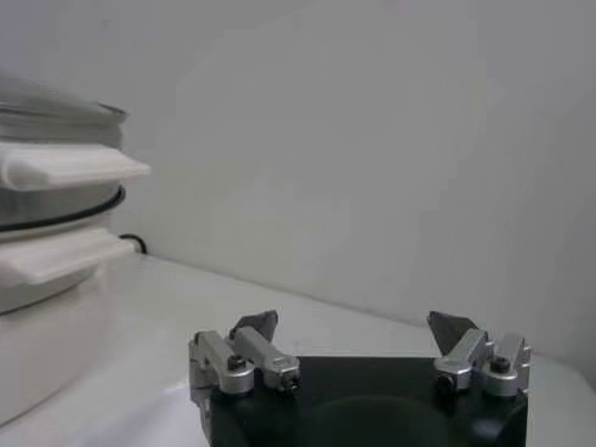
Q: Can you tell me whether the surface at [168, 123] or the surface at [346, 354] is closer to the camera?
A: surface at [346, 354]
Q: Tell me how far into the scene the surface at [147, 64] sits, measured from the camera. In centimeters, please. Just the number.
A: 60.4
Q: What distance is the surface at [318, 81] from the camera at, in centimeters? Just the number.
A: 52.6
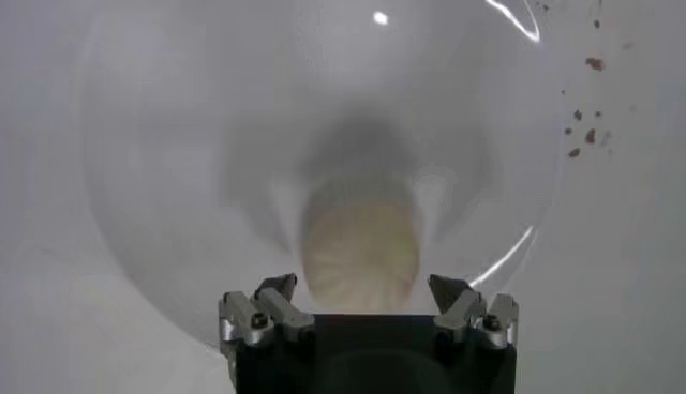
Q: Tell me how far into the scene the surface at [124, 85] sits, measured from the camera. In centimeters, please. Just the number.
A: 22.5
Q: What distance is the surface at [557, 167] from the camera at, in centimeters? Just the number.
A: 26.7
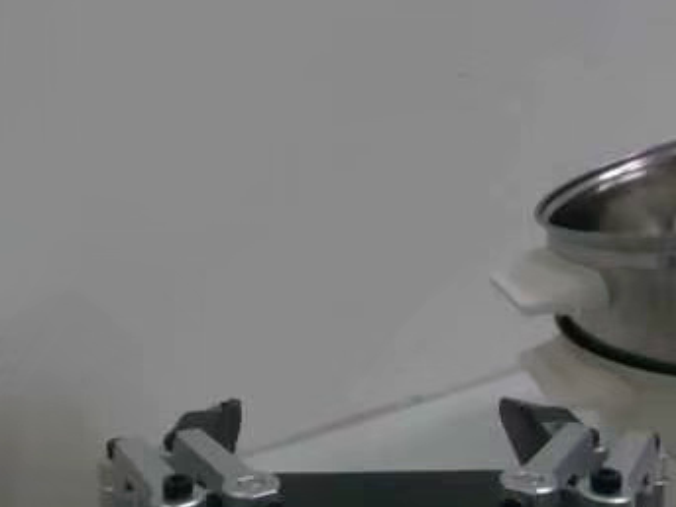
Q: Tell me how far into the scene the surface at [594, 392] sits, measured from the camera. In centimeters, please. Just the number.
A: 34.9
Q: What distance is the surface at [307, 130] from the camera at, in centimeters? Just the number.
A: 65.6
